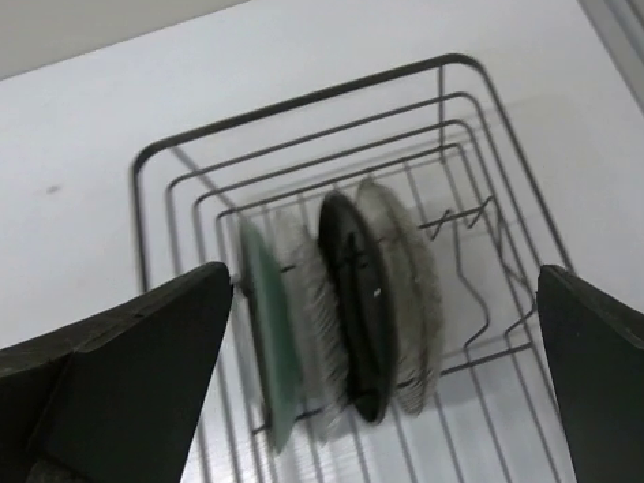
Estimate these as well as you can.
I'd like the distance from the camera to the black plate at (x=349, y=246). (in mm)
Depth: 314 mm.
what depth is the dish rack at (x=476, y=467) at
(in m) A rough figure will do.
Approximately 0.37 m.
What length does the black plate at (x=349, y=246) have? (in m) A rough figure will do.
It's about 0.13 m long.
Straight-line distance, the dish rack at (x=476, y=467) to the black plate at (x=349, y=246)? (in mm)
Straight line: 188 mm.
